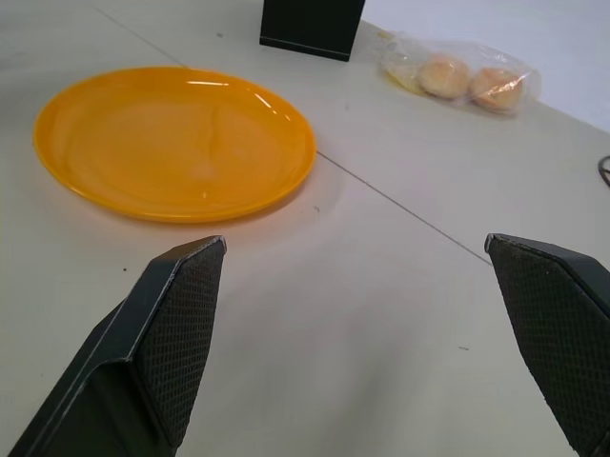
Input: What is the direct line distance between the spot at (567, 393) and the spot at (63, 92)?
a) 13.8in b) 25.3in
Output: a
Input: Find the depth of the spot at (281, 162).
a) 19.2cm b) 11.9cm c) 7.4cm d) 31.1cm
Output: d
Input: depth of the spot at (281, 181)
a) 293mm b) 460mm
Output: a
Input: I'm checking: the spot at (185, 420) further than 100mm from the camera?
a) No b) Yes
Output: a
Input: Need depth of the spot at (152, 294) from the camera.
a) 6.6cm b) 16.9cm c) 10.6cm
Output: a
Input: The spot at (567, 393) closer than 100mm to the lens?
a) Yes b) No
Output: a
